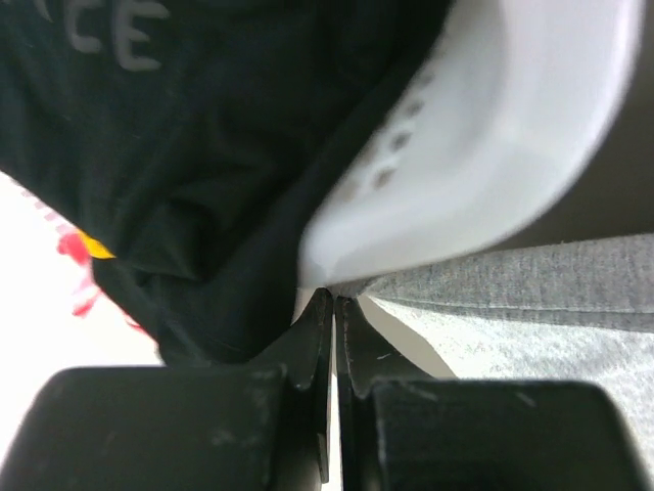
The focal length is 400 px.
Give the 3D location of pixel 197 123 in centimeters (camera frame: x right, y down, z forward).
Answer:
(-4.4, -4.0, 13.1)

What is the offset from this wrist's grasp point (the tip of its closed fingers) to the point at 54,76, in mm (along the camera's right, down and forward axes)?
(-118, -91, 17)

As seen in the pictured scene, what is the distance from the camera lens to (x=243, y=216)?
0.139 meters

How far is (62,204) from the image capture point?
0.181m

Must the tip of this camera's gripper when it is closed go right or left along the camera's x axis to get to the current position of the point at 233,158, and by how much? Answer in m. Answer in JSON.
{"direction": "left", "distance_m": 0.034}

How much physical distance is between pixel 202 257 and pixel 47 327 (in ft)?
0.772

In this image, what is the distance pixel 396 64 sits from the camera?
0.126 metres

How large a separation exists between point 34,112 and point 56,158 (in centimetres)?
2.3

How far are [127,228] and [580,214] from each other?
0.592 ft

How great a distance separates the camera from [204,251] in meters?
0.141

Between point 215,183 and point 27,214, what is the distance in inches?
8.69

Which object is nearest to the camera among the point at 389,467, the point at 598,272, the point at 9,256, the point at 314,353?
the point at 389,467

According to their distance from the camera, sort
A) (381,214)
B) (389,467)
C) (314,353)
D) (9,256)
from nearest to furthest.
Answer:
(389,467) < (314,353) < (381,214) < (9,256)

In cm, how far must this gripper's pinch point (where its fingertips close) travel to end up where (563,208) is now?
10.2

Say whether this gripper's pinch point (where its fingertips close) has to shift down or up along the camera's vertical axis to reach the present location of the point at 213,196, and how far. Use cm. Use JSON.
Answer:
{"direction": "up", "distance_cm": 3.6}

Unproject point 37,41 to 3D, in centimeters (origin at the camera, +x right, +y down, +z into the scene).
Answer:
(-12.1, -8.4, 16.2)

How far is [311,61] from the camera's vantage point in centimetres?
12.6

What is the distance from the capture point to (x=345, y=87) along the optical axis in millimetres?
132

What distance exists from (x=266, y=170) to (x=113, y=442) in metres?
0.111

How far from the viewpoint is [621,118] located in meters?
0.135

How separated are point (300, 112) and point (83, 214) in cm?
11.0

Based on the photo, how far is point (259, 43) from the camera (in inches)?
4.85

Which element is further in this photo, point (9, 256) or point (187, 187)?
point (9, 256)

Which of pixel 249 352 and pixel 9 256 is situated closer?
pixel 249 352

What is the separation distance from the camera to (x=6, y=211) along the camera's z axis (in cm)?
26.9

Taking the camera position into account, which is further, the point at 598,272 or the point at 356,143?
the point at 598,272

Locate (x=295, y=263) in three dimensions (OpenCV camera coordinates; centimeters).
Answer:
(-1.3, 0.6, 14.0)
